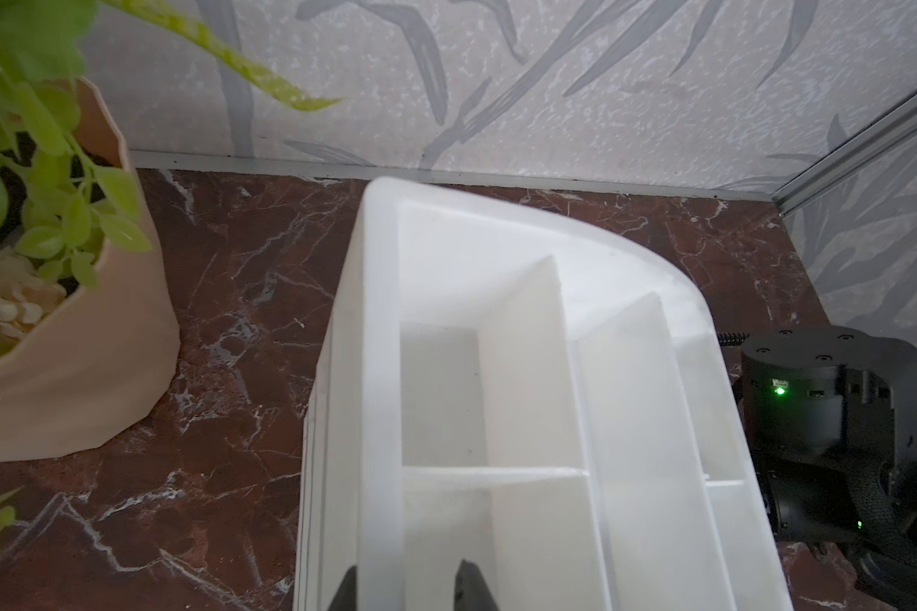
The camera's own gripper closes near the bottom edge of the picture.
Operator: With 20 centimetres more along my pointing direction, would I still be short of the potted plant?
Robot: no
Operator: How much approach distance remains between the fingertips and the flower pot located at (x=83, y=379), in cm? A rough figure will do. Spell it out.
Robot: eleven centimetres
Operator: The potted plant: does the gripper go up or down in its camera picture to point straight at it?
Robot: up
